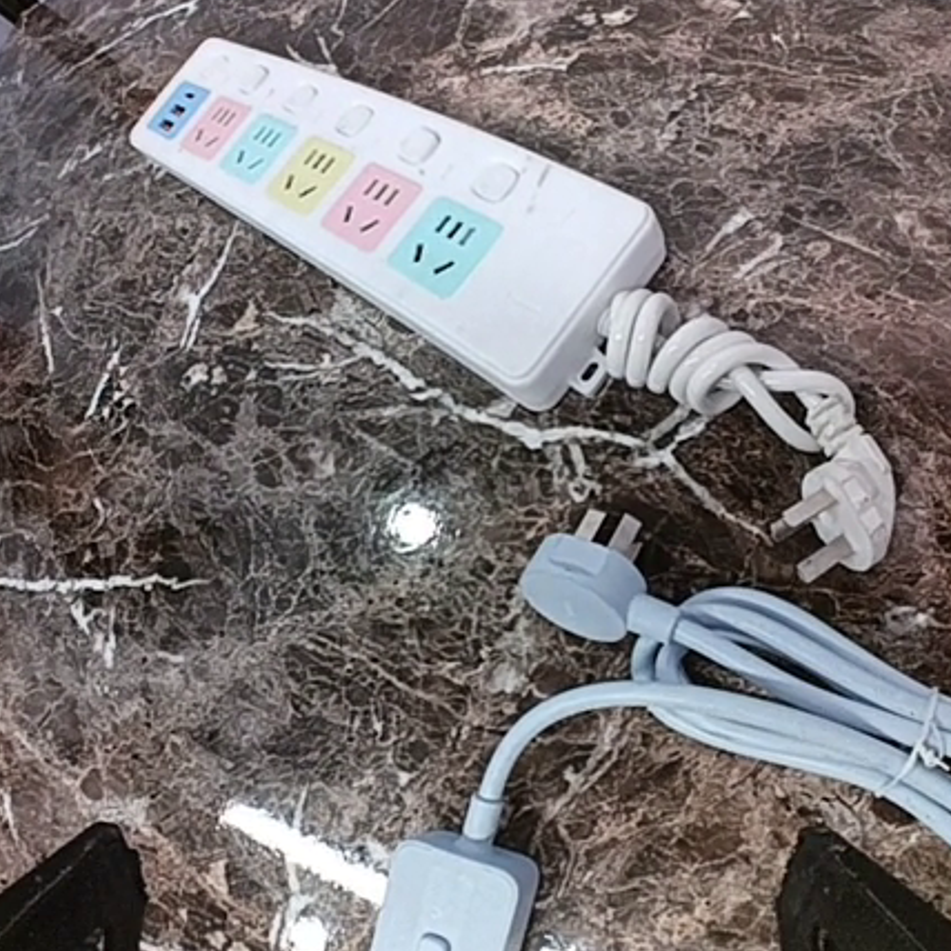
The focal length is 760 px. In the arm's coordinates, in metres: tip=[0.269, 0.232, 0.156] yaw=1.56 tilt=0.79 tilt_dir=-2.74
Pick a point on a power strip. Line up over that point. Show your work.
Power strip: pixel (489, 247)
Spot straight below the gripper: (640, 771)
Offset right in the picture ≈ -0.036 m
Offset up in the picture ≈ 0.175 m
Picture right, in the arm's axes = (cos(yaw), sin(yaw)) = (cos(1.56), sin(1.56)) = (0.011, 1.000)
Picture up, in the arm's axes = (-sin(yaw), cos(yaw)) = (-1.000, 0.011)
Move = offset right × picture right + offset up × picture up = -0.036 × (0.011, 1.000) + 0.175 × (-1.000, 0.011) = (-0.175, -0.034) m
Target = tip + move = (0.269, 0.232) + (-0.175, -0.034) = (0.094, 0.198) m
Length of the move = √((-0.175)² + (-0.034)²) = 0.178 m
Already lined up (within 0.02 m)? 0.178 ≥ 0.02, so no
